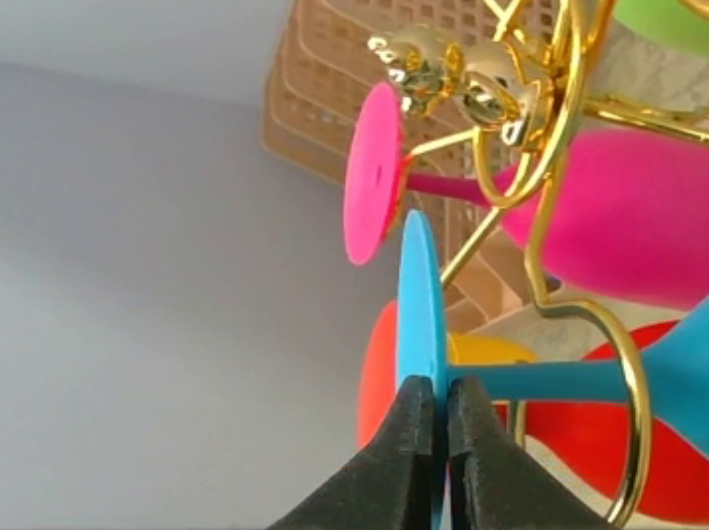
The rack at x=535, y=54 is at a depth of 21.4 centimetres.
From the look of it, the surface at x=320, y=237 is 104.1 centimetres from the camera.
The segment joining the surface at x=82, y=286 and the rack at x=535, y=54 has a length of 82.1 centimetres.
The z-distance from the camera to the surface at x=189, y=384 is 94.7 centimetres.
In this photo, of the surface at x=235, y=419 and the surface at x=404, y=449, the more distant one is the surface at x=235, y=419.
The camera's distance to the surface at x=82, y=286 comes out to 94.6 centimetres.
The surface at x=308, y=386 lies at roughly 98.2 centimetres from the camera.
